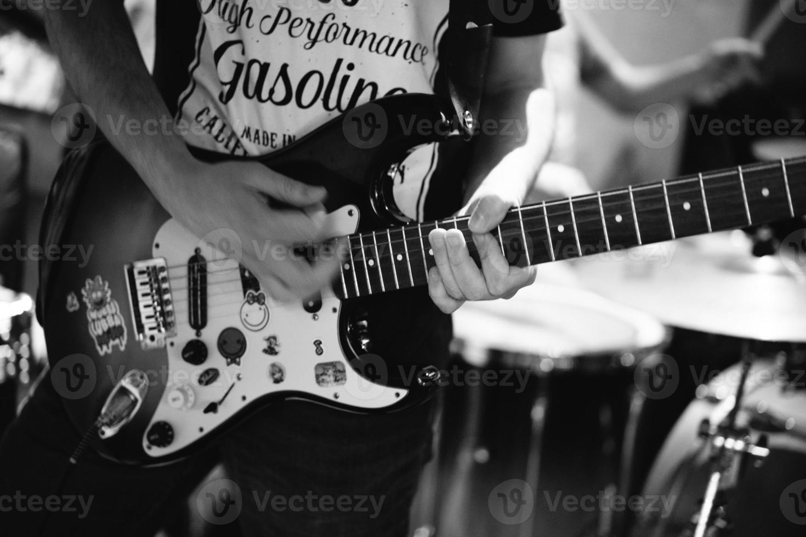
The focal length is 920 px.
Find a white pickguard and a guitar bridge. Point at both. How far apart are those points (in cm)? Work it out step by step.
White pickguard: at (256, 334), depth ~ 87.2 cm
Guitar bridge: at (151, 302), depth ~ 88.6 cm
Gap across the image ~ 10.8 cm
Depth gap = 88.6 - 87.2 = 1.4 cm
Total distance = sqrt(gap across the image**2 + depth gap**2) = sqrt(10.8**2 + 1.4**2) = 10.9 cm
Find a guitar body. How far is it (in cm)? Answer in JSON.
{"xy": [214, 304], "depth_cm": 87.9}
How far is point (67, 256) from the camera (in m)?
0.899
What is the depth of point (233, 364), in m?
0.879
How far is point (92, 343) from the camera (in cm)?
89.7
